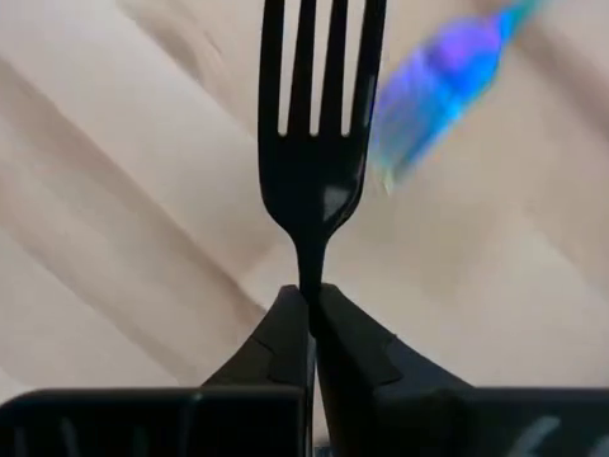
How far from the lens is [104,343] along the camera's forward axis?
0.15 metres

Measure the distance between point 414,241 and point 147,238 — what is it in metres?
0.10

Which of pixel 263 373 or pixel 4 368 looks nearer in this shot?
pixel 263 373

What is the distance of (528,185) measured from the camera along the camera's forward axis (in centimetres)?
15.4

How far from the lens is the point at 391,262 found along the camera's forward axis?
15.5cm

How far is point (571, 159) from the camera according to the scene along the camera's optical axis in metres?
0.15

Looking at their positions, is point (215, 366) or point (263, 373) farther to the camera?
point (215, 366)

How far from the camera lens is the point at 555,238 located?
15.7 centimetres

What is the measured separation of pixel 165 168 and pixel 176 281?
0.04 metres

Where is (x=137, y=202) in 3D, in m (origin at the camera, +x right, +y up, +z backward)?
(-0.062, 0.010, -0.148)

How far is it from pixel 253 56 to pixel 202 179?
47 millimetres

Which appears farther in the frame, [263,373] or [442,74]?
[442,74]

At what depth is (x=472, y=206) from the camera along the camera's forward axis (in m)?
0.15

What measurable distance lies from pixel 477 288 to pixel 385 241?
1.56 inches

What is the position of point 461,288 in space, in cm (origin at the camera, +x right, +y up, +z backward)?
(5.8, -2.3, -15.8)

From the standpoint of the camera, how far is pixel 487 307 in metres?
0.16

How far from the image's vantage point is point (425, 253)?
0.511 ft

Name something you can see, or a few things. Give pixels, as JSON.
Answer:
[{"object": "fork", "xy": [325, 130]}, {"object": "tines", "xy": [331, 79]}]
